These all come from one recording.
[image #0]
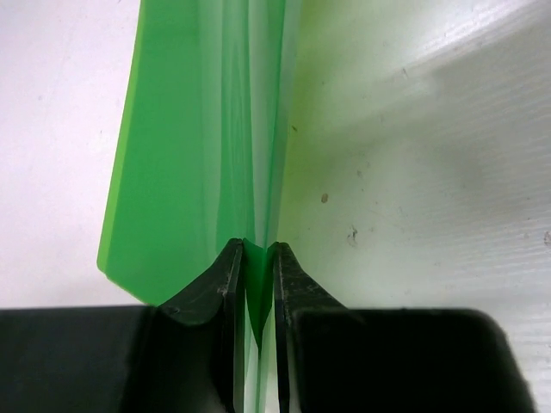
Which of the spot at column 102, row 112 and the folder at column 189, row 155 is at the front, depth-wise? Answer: The folder at column 189, row 155.
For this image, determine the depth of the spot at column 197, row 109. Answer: Approx. 246mm.
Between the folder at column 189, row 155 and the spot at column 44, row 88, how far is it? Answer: Approx. 225mm.
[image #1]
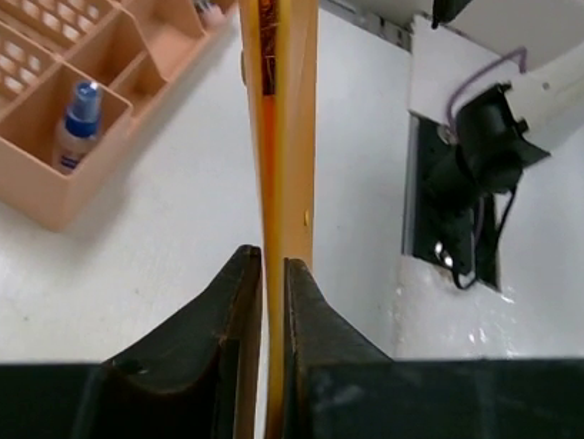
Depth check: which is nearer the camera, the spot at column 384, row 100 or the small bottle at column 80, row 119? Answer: The small bottle at column 80, row 119.
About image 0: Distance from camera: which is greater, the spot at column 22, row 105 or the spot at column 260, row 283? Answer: The spot at column 22, row 105.
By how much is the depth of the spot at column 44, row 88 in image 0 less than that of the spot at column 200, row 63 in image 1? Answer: 235mm.
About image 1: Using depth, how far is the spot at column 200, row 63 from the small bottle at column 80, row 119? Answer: Approx. 236mm.
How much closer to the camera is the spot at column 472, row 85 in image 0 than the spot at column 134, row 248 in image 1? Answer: 305mm.
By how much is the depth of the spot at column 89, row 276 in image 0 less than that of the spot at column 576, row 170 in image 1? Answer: 461mm.
